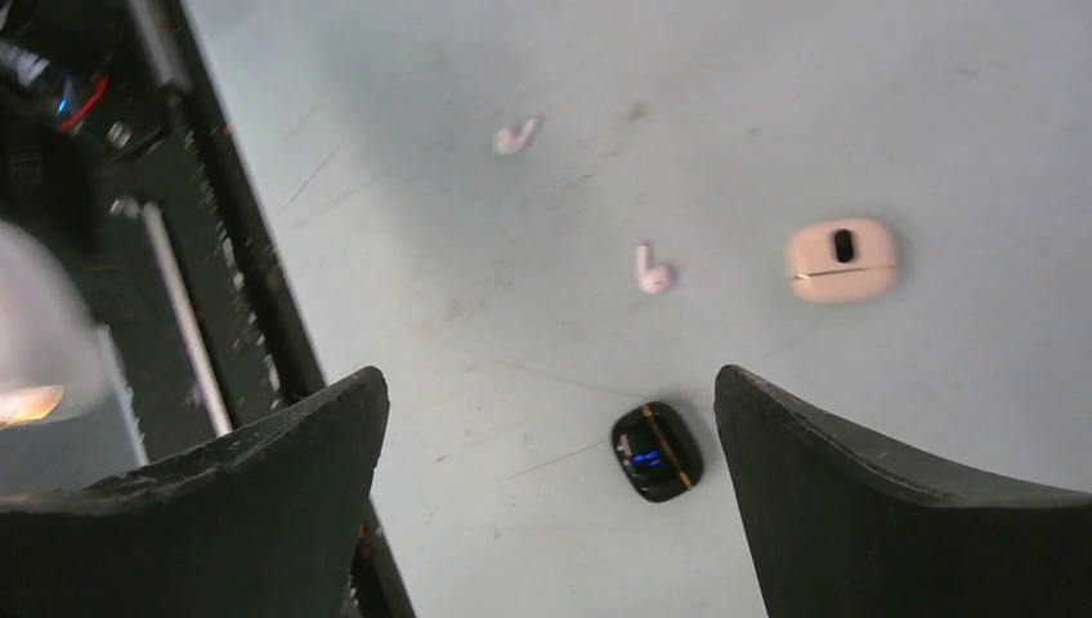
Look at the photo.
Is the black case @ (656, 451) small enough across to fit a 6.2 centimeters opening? Yes
